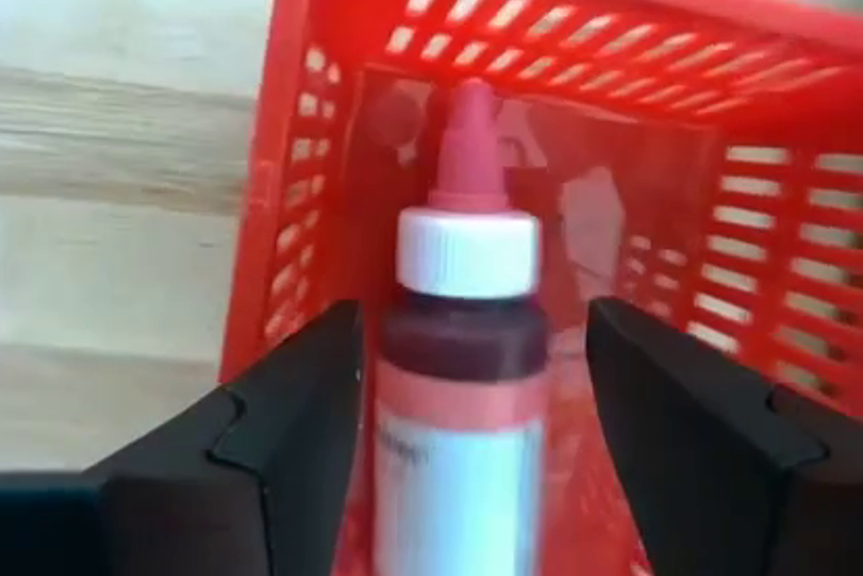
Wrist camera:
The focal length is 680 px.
- lateral gap to the red basket near <391, 100>: 0.7 inches to the left.
- tool-frame up/down offset to the red basket near <391, 100>: 1.1 inches up.
